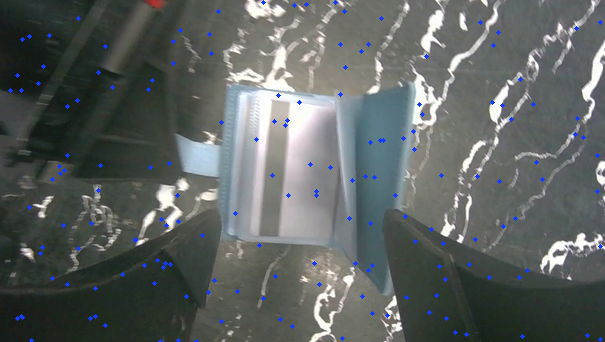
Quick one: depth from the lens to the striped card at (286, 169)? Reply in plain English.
The camera sees the striped card at (286, 169) at a depth of 0.222 m.

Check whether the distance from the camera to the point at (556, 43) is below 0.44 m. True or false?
true

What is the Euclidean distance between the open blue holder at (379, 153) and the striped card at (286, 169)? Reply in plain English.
As the crow flies, the open blue holder at (379, 153) to the striped card at (286, 169) is 0.061 m.

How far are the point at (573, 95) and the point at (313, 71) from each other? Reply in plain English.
A straight line from the point at (573, 95) to the point at (313, 71) would be 0.194 m long.

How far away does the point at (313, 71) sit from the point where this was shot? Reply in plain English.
The z-distance from the camera to the point at (313, 71) is 0.230 m.

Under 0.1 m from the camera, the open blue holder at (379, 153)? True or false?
false

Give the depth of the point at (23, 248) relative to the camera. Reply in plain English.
The estimated depth of the point at (23, 248) from the camera is 0.225 m.

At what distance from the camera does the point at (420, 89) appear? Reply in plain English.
Along the camera's viewing axis, the point at (420, 89) is 0.236 m out.

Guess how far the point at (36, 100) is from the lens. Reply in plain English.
In this image, the depth of the point at (36, 100) is roughly 0.115 m.

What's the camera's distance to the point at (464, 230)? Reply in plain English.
In camera coordinates, the point at (464, 230) has a depth of 0.247 m.

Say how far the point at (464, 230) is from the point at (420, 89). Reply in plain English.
The point at (420, 89) lies at a distance from the point at (464, 230) of about 0.109 m.

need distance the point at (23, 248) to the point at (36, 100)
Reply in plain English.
In the real scene, the point at (23, 248) and the point at (36, 100) are separated by 0.165 m, point to point.

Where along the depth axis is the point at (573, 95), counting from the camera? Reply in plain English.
The camera sees the point at (573, 95) at a depth of 0.245 m.

